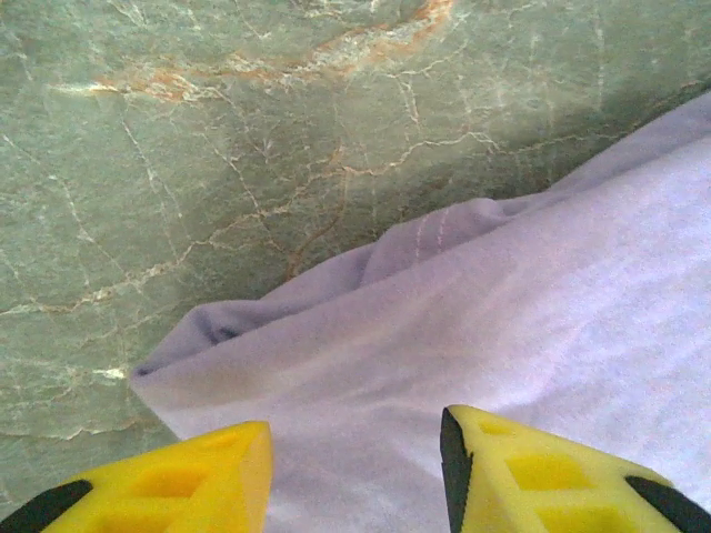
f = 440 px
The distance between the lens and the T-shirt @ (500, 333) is 119 mm.
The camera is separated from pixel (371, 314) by 111 mm.
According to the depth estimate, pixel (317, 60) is 111 mm from the camera.
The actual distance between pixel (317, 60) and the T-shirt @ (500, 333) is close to 87 mm.
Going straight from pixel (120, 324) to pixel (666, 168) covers 156 mm.
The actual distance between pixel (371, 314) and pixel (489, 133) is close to 63 mm.
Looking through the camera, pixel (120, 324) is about 125 mm away.
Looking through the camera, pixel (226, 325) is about 118 mm away.
